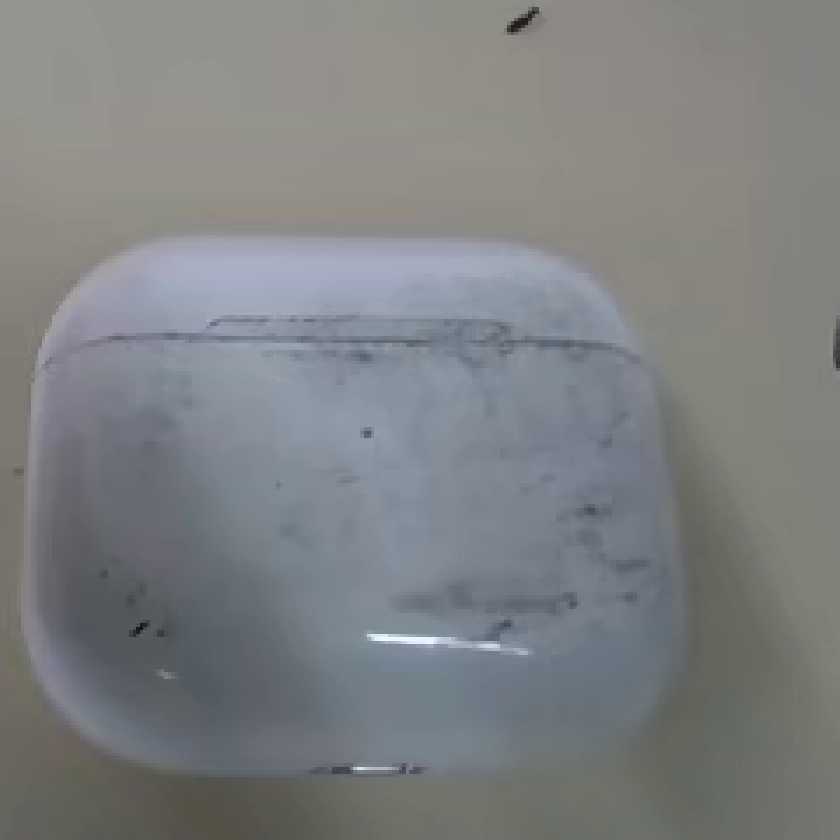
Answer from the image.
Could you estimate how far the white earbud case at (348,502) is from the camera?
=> 115 mm
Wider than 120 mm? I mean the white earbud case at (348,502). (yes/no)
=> no
